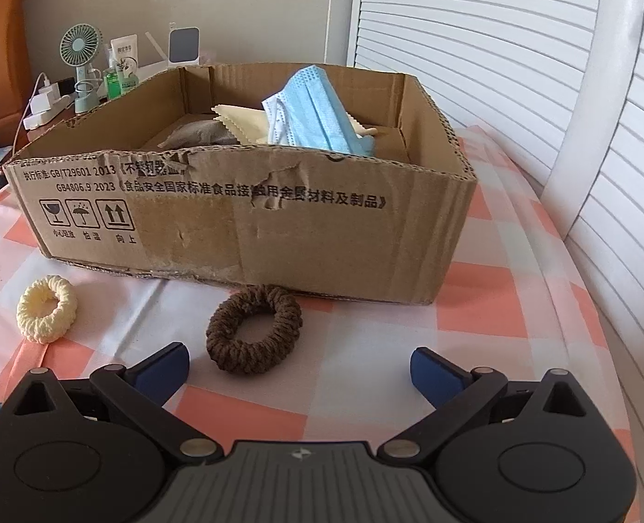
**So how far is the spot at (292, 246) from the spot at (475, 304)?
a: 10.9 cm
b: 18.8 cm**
a

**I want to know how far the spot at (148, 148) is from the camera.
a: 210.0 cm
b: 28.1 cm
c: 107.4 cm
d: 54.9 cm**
b

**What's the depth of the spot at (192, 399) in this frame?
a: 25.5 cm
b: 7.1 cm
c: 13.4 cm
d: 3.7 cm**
c

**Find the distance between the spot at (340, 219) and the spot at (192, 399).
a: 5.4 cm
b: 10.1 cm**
b

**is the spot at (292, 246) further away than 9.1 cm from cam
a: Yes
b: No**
a

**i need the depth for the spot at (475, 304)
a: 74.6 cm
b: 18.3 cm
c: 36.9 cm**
b

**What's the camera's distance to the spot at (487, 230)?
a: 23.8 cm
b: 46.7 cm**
a

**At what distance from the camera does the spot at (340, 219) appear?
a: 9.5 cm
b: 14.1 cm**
b

